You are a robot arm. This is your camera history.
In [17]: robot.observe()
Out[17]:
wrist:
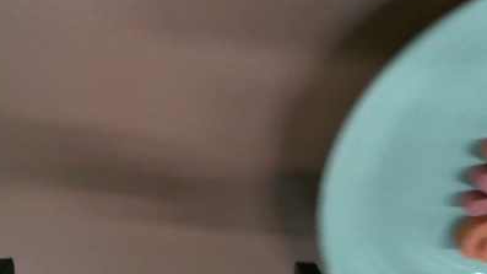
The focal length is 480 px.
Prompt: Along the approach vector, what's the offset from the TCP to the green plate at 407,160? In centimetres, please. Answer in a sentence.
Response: That'd be 4.6 cm.

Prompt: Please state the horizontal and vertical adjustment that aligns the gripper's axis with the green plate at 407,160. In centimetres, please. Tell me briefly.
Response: 10.7 cm right and 2.8 cm up in the gripper frame.

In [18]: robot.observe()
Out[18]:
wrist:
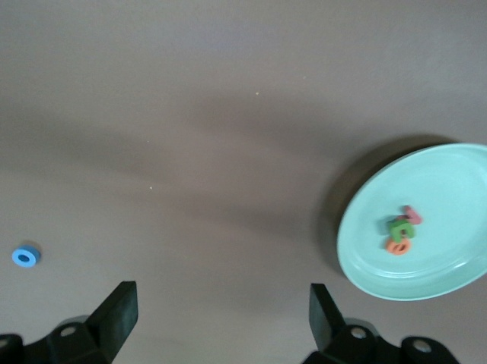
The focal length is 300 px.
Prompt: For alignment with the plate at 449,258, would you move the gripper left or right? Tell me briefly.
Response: right

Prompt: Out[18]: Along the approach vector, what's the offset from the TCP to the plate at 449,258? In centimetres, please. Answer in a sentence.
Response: I'd say 17.8 cm.

